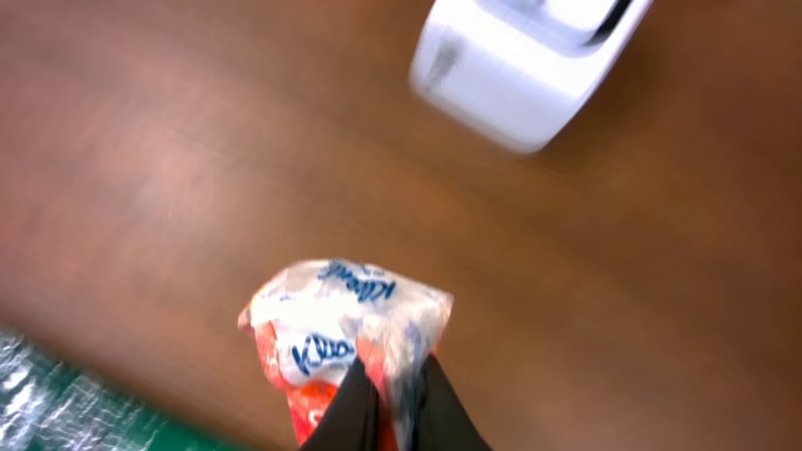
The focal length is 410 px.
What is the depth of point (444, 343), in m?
0.22
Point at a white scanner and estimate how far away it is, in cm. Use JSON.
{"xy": [516, 57], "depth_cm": 19.6}
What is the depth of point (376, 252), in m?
0.23
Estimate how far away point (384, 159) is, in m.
0.24
